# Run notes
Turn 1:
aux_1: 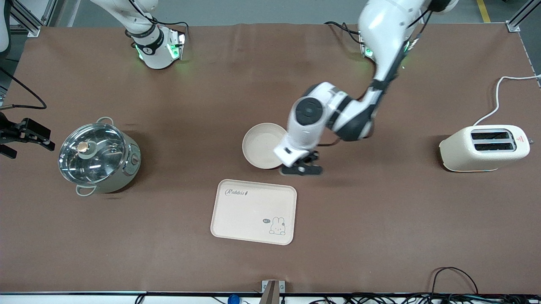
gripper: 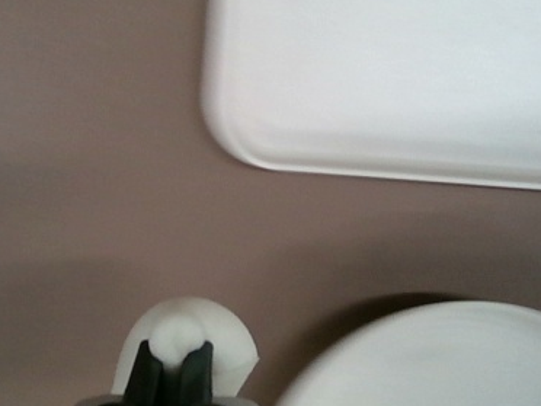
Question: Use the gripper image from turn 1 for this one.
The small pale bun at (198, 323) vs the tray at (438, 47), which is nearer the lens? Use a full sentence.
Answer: Of the small pale bun at (198, 323) and the tray at (438, 47), the one in front from the camera's view is the small pale bun.

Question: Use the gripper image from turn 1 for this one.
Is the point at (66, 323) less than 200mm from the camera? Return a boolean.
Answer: false

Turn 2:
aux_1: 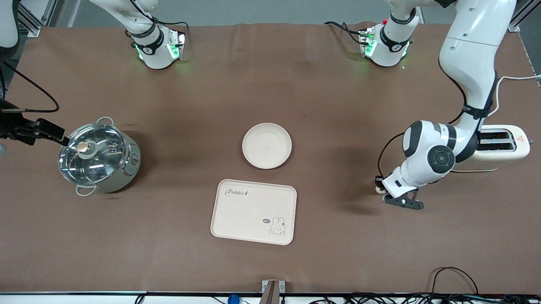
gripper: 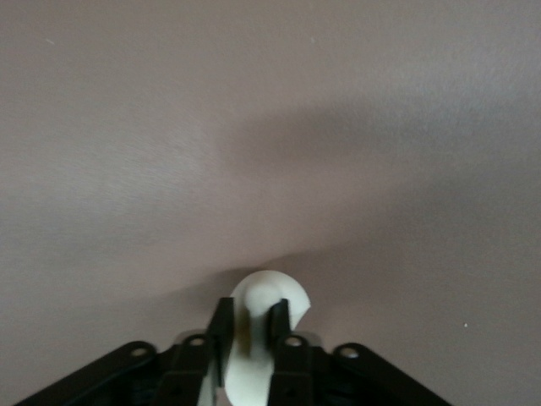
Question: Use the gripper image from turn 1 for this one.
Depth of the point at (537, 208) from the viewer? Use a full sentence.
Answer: Relative to the camera, the point at (537, 208) sits at a depth of 298mm.

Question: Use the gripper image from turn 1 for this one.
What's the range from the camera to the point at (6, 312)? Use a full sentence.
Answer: The estimated depth of the point at (6, 312) from the camera is 278mm.

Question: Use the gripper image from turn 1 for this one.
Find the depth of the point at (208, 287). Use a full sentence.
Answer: Seen from the camera, the point at (208, 287) lies at a depth of 287mm.

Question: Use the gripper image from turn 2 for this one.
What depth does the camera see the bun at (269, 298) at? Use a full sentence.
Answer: From the look of it, the bun at (269, 298) is 157mm from the camera.

